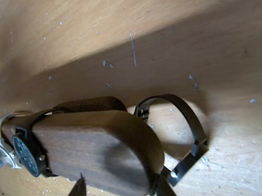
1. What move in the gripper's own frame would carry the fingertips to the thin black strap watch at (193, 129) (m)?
right: 0.055, then up: 0.009, then forward: 0.036
